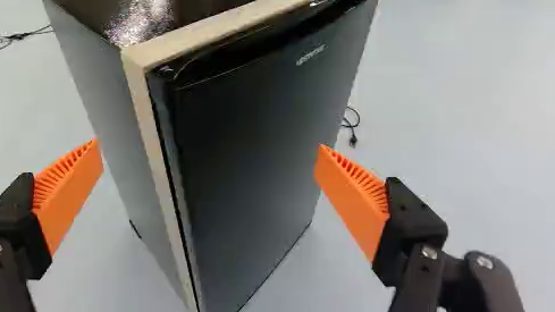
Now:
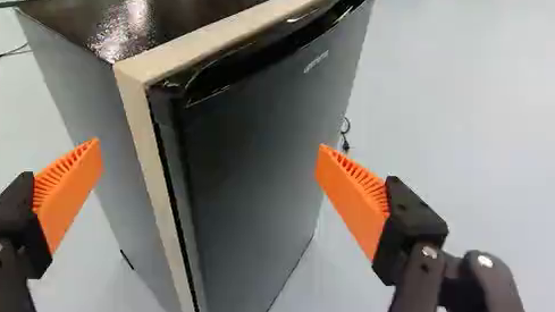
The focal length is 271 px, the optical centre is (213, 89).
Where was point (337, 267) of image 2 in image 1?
[332, 254]
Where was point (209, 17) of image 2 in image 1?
[213, 10]
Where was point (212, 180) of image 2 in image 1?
[204, 157]
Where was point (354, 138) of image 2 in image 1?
[363, 133]
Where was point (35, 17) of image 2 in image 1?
[57, 2]
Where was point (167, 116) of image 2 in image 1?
[162, 98]
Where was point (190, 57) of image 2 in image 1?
[187, 46]
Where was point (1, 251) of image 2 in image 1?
on the gripper
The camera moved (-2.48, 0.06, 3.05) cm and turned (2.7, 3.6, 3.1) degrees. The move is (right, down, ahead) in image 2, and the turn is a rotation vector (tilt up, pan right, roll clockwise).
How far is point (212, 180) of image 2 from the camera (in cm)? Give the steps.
In image 1: (204, 157)
Lens distortion: small
With the camera's turn undone = (204, 157) rotated by (-2.7, -3.6, -3.1) degrees = (191, 172)
Parallax in x = 191 − 212 = -21 px
Pixels from centre = 191 − 213 = -22 px
Depth = (focal length × move right − pixels from centre × move ahead) / parallax = (271 × (-2.48) − (-22) × 3.05) / (-21) = (-672.08 − (-67.1)) / (-21) = -604.98 / (-21) = 28.8 cm
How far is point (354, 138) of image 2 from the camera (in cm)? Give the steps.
In image 1: (363, 133)
Lens distortion: small
With the camera's turn undone = (363, 133) rotated by (-2.7, -3.6, -3.1) degrees = (345, 137)
Parallax in x = 345 − 354 = -9 px, too small to triangulate
Estimated depth ≈ 127.1 cm
